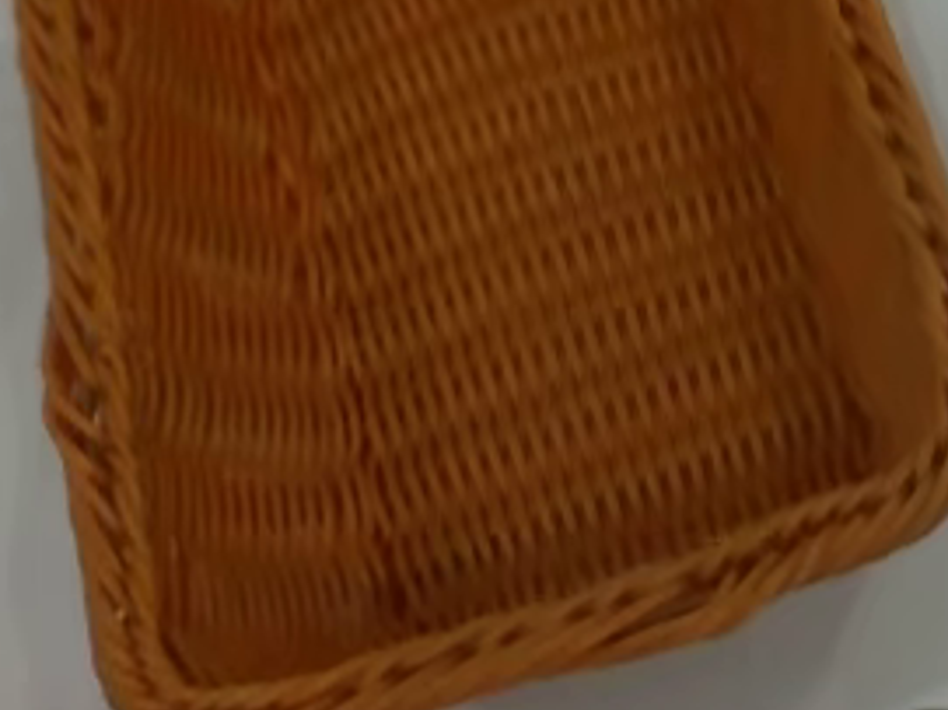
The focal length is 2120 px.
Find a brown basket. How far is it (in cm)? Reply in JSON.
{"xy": [515, 316], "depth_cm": 53.5}
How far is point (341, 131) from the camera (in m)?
0.573
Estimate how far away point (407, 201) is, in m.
0.559
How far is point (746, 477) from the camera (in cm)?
50.2
